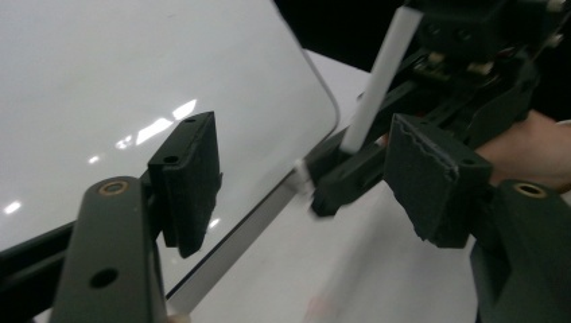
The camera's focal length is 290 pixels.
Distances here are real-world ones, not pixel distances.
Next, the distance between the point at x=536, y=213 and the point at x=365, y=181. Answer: ~93 millimeters
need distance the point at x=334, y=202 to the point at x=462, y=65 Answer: ~113 millimeters
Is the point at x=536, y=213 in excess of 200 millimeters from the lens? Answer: No
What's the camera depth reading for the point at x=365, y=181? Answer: ~157 millimeters
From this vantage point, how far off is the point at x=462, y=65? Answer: ~172 millimeters
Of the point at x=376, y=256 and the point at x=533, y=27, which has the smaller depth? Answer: The point at x=533, y=27
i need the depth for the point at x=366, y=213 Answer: ~301 millimeters
